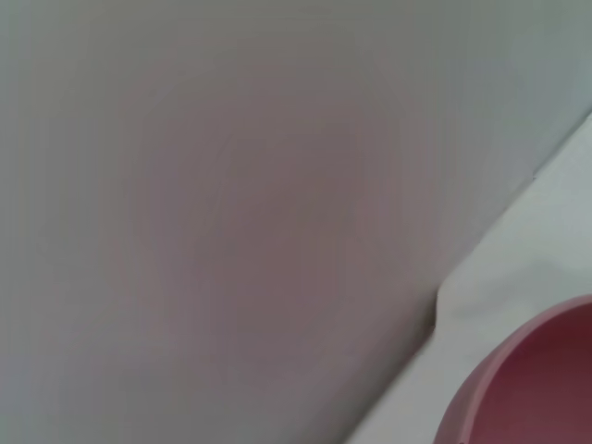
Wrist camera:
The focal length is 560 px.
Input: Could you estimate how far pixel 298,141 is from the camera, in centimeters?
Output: about 30.2 centimeters
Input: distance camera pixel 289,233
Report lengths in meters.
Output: about 0.319 meters
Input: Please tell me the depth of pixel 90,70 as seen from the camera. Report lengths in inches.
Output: about 8.7 inches
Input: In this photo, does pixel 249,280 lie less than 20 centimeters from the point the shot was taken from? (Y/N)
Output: N
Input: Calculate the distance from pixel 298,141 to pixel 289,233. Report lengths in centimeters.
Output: about 5.3 centimeters
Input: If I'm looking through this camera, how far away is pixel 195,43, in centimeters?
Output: about 24.6 centimeters
